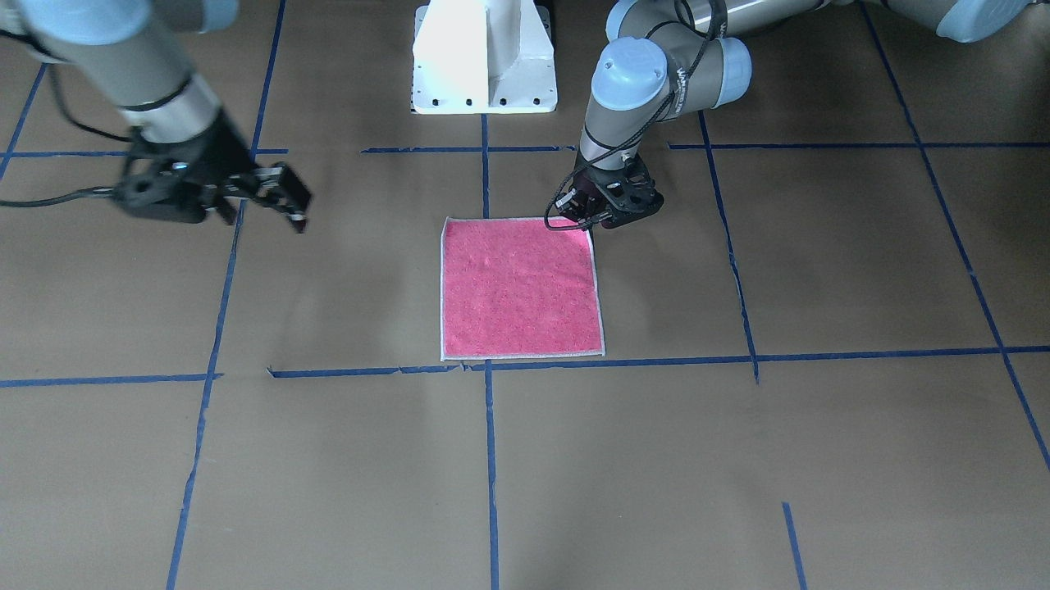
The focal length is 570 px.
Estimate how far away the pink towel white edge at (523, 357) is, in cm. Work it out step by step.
Opposite edges: (442, 360), (604, 354)
Actual span ≈ 24.2 cm
Span in pixels = sqrt((604 - 442)^2 + (360 - 354)^2) = 162 px
Depth = focal length * actual span / span in pixels = 570 * 24.2 / 162 = 85.1 cm
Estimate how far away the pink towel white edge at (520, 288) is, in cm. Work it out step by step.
Opposite edges: (440, 288), (600, 288)
Actual span ≈ 25.0 cm
Span in pixels = 600 - 440 = 160 px
Depth = focal length * actual span / span in pixels = 570 * 25.0 / 160 = 89.1 cm
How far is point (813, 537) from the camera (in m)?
0.756
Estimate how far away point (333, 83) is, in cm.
104.2
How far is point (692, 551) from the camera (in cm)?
74.6
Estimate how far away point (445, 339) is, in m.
0.849
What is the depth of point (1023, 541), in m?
0.764
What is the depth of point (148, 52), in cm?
44.7
